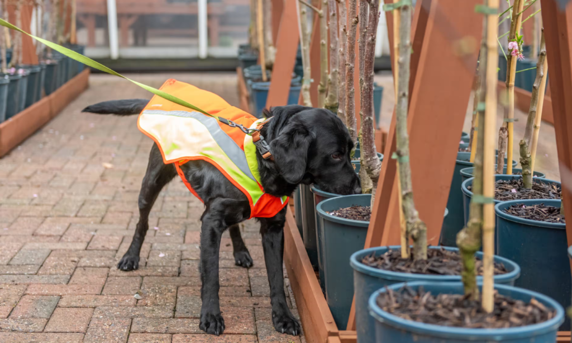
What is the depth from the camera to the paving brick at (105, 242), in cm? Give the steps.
Opposite edges: (87, 248), (123, 236)
True size across the line of sight ≈ 27.0 cm
Size in pixels = √((123 - 87)² + (248 - 236)²) = 38 px
Focal length ≈ 570 px
Depth = focal length × true size / size in pixels = 570 × 27.0 / 38 = 405.0 cm
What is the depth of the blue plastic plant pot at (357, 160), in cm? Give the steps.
Opposite edges: (351, 160), (382, 160)
True size across the line of sight ≈ 18.5 cm
Size in pixels = 382 - 351 = 31 px
Depth = focal length × true size / size in pixels = 570 × 18.5 / 31 = 340.2 cm
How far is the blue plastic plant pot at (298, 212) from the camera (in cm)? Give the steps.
Opposite edges: (299, 186), (302, 239)
True size across the line of sight ≈ 37.6 cm
Size in pixels = √((302 - 299)² + (239 - 186)²) = 53 px
Depth = focal length × true size / size in pixels = 570 × 37.6 / 53 = 404.4 cm
